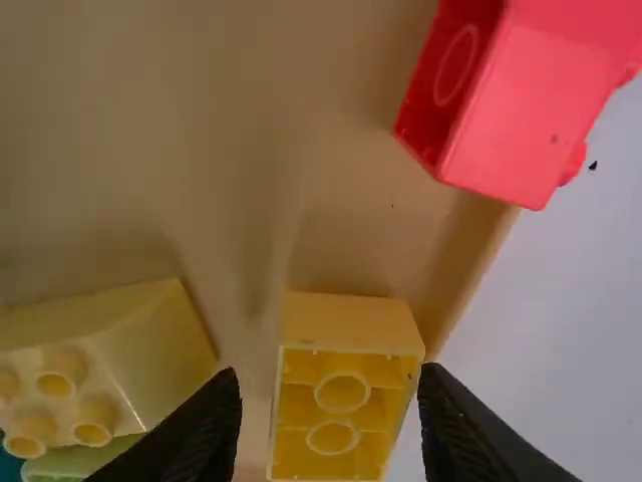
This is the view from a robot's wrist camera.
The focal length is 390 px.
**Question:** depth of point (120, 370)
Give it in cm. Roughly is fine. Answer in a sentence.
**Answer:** From where the picture was taken, point (120, 370) is about 9cm away.

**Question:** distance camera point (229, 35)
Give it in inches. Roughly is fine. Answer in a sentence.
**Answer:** Looking through the camera, point (229, 35) is about 3in away.

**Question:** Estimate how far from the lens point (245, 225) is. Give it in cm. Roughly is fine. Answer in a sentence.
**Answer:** Looking through the camera, point (245, 225) is about 9cm away.

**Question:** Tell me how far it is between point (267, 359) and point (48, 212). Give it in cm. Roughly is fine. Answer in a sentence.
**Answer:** The Euclidean distance from point (267, 359) to point (48, 212) measures 7cm.

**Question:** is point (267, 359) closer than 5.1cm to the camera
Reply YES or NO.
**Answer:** NO

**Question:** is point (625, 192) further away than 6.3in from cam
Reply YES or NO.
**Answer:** NO

